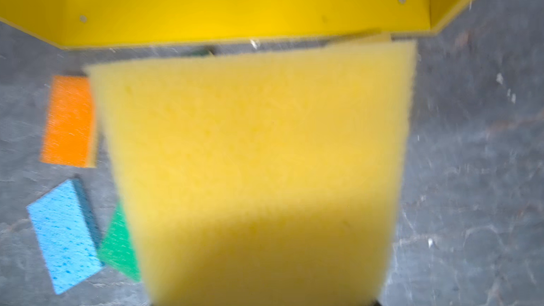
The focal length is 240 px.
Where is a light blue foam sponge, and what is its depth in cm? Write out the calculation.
Position in the image: (60, 213)
Opposite edges: (39, 245), (96, 226)
Size in pixels = √((96 − 39)² + (245 − 226)²) = 60 px
True size ≈ 8.3 cm
Depth = focal length × true size / size in pixels = 240 × 8.3 / 60 = 33.2 cm
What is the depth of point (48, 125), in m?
0.33
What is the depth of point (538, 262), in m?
0.25
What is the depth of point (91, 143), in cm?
31.8
